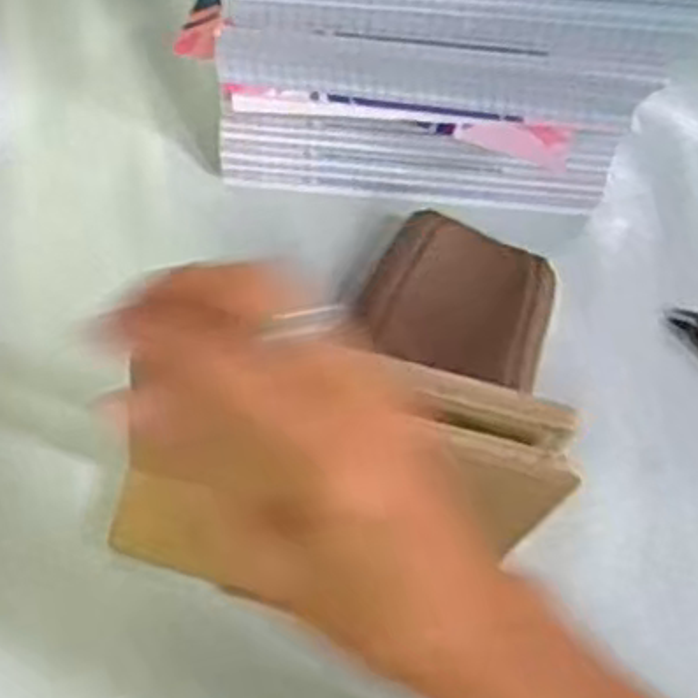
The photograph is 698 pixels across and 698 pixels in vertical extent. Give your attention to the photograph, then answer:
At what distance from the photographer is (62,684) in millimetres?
394

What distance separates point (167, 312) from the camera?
27.4 cm

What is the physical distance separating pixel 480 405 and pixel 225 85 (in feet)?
0.691

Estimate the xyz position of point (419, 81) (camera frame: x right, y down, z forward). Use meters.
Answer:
(0.031, -0.125, 0.475)

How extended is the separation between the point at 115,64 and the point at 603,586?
1.179ft

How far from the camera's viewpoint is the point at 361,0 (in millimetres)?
418

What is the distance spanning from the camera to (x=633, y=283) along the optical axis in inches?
21.46

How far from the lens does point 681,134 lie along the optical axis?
598 mm

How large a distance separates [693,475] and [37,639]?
0.301 meters

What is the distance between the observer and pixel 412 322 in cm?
48.2

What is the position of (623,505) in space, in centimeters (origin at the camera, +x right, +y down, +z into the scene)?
(11.9, 6.8, 48.9)

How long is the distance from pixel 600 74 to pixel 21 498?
0.315 meters

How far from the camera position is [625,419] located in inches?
19.98

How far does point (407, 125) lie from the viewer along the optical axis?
0.499m

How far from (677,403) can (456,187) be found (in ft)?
0.485

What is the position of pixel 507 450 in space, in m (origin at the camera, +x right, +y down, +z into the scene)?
(0.051, 0.033, 0.363)

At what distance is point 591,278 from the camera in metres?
0.543
